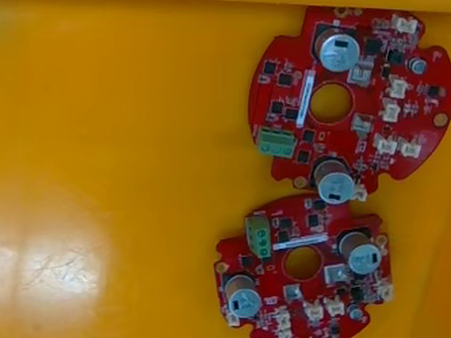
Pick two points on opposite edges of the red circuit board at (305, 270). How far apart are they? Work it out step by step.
Actual span ≈ 9.1 cm
Opposite edges: (215, 276), (388, 265)
Span in pixels = √((388 − 215)² + (276 − 265)²) = 173 px
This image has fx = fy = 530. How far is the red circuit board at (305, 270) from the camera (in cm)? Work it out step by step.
Distance = focal length × actual span / span in pixels = 530 × 9.1 / 173 = 27.9 cm
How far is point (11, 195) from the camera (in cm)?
26.6
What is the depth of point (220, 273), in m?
0.28
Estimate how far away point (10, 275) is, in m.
0.28
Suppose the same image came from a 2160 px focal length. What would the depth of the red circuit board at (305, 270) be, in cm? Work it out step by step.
Distance = focal length × actual span / span in pixels = 2160 × 9.1 / 173 = 113.6 cm
